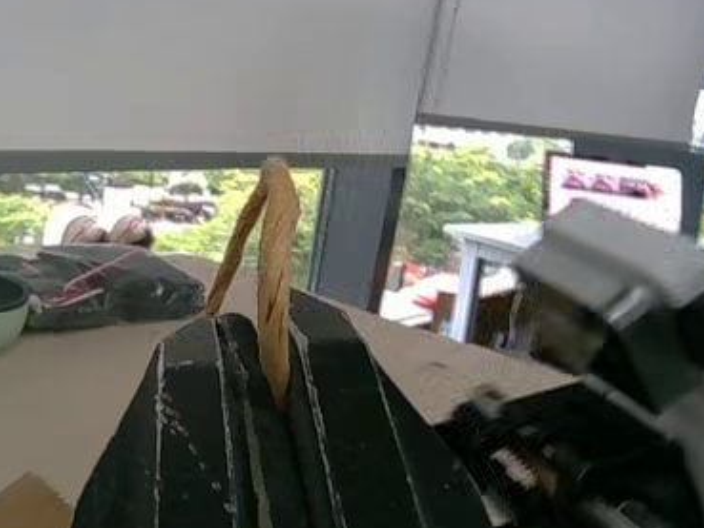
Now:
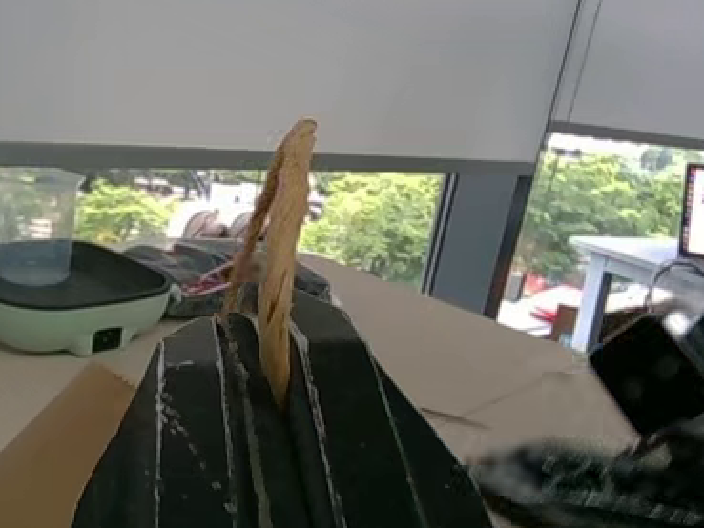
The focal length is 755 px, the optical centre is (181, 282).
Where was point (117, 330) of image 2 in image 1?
out of view
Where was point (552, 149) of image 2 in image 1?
[428, 143]
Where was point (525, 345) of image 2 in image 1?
[401, 338]
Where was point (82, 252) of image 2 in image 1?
out of view
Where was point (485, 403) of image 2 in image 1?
hidden
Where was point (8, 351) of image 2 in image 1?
out of view
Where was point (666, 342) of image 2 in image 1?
moved
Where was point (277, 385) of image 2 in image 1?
on the gripper
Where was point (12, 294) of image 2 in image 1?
out of view
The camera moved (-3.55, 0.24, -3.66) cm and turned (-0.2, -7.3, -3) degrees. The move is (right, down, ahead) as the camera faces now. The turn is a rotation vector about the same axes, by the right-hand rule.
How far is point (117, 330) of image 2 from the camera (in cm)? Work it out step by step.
Match in image 1: out of view, so can't triangulate
Estimated depth ≈ 61.0 cm
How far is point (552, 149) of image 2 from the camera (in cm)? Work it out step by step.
Match in image 1: (428, 143)
Lens distortion: small
Corrected for the turn = (428, 143) rotated by (0.2, 7.3, 3) degrees = (547, 149)
Disparity in x = 547 − 552 = -5 px, too small to triangulate
Estimated depth ≈ 138.5 cm
